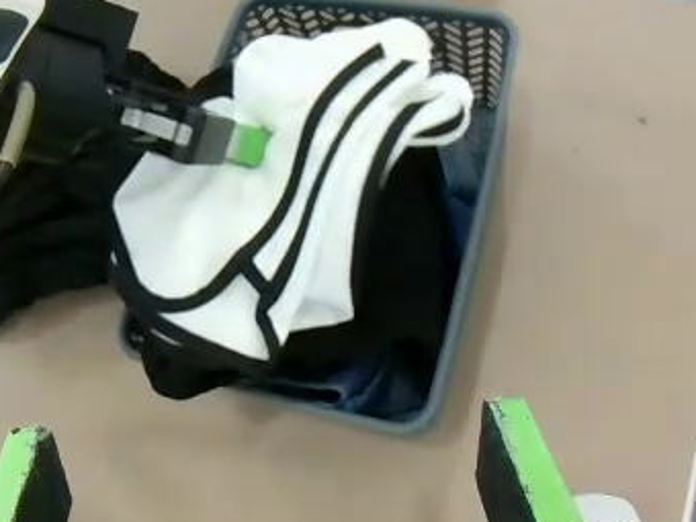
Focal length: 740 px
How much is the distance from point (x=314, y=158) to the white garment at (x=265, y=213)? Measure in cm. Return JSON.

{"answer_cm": 4.2}

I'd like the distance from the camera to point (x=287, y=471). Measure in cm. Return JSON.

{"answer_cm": 56.4}

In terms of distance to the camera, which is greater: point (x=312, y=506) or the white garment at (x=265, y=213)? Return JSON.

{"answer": "point (x=312, y=506)"}

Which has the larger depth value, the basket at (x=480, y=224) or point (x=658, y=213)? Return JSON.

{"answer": "point (x=658, y=213)"}

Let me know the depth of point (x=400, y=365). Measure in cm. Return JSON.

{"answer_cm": 55.4}

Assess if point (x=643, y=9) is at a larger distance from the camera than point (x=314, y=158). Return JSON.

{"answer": true}

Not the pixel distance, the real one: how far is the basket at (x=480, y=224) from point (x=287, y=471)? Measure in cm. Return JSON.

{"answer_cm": 24.8}

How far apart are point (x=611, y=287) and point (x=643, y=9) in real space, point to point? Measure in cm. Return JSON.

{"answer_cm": 27.1}

